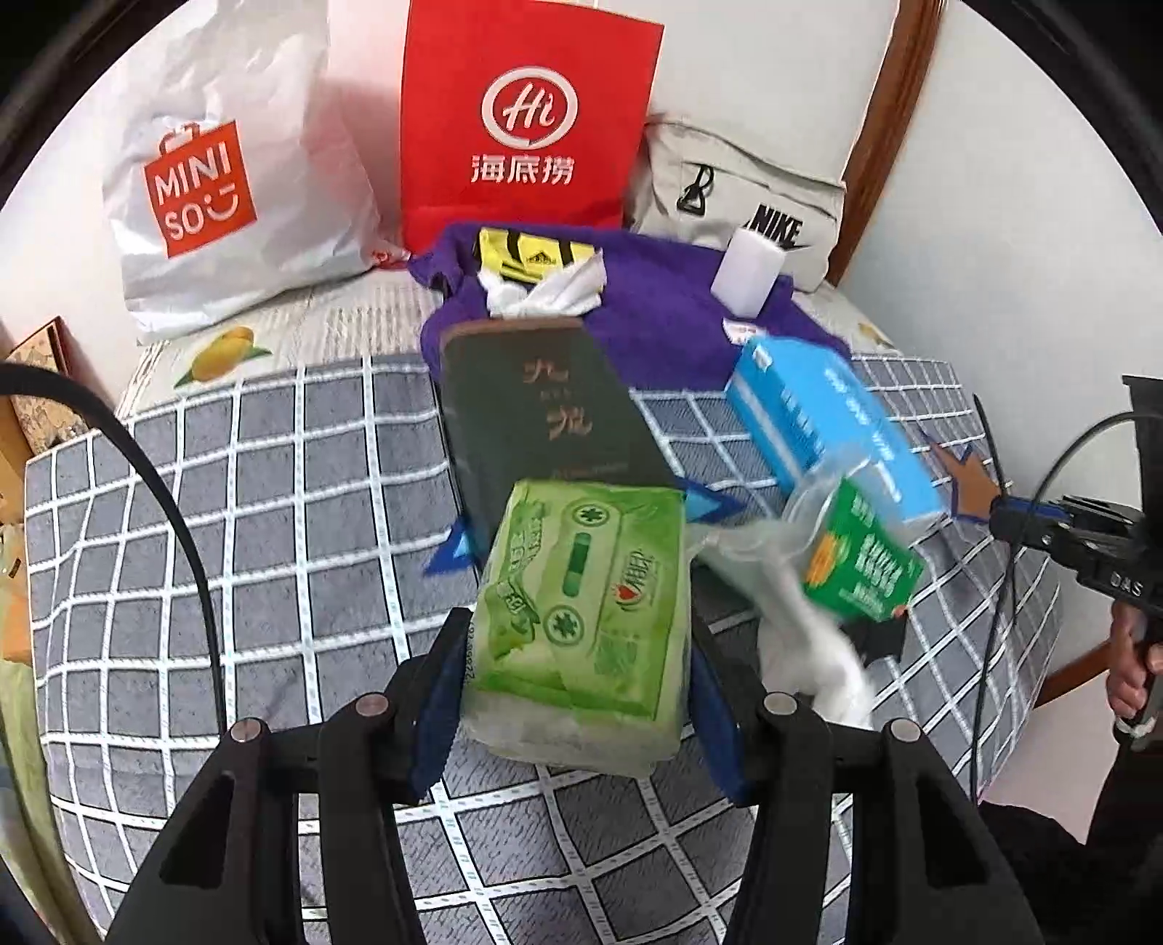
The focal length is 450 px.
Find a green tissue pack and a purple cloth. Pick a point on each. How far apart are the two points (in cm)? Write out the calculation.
Green tissue pack: pixel (575, 674), depth ≈ 9.4 cm
Purple cloth: pixel (664, 352), depth ≈ 27.5 cm
Offset across the image ≈ 14.8 cm
Depth offset = 27.5 - 9.4 = 18.1 cm
Distance = sqrt(offset across the image^2 + depth offset^2) = sqrt(14.8^2 + 18.1^2) = 23.4 cm
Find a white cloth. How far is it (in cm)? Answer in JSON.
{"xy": [571, 290], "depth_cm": 29.7}
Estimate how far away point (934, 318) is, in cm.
51.8
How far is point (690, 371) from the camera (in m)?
0.29
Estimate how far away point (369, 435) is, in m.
0.22
